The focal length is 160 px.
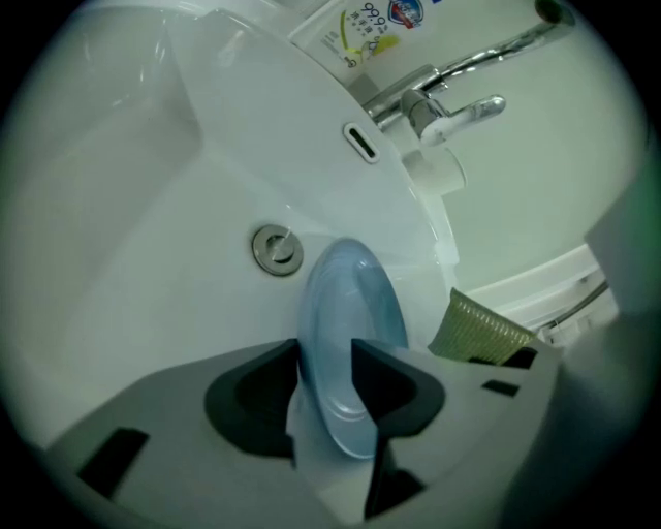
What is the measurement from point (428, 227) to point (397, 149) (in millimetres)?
143

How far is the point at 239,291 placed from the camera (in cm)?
13.6

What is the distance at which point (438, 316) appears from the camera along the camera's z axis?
25.6 cm

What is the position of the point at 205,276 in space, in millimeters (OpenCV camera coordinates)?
(-110, 10, 117)

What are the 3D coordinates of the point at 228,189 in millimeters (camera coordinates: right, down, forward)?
(-109, -82, 144)

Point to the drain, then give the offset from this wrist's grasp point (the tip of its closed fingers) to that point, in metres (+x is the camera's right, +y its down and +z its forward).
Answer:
(277, 249), offset (-0.066, -0.071, 0.062)

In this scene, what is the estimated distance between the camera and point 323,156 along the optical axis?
15.4 cm

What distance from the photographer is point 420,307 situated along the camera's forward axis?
0.28m

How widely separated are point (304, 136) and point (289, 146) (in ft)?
0.06

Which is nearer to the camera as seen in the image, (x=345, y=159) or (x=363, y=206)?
(x=345, y=159)

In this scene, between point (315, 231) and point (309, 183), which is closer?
point (309, 183)

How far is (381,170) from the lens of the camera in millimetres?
169

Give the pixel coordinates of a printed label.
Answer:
[367, 24]

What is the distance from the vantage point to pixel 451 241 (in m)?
0.38

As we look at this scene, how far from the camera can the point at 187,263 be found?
4.26 inches

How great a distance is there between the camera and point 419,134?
0.12 meters

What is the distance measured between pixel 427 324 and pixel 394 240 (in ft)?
0.57

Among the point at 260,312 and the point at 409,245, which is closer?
the point at 260,312

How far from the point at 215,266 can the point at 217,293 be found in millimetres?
26
